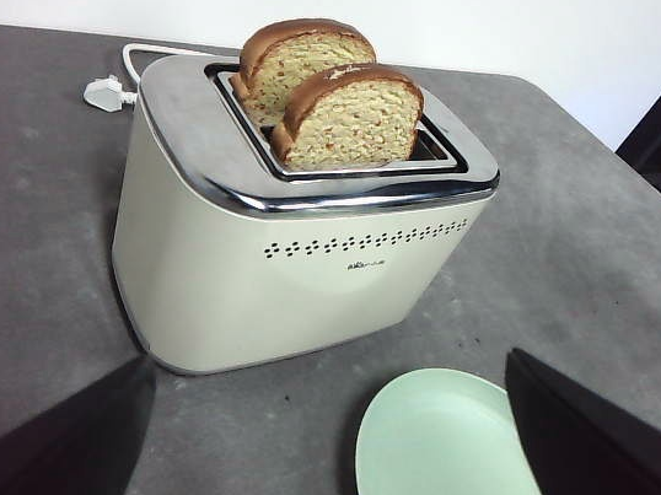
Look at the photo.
Starting from the middle of the photo, should the arm slide left or right to touch the plate at [439, 450]?
=> Right.
Would the toaster survive a crop that discards everything to the left of the gripper?
=> No.
Which half, top or bottom, does the plate at [439, 450] occupy after the frame is given a three-quarter turn clockwise?
=> Top.
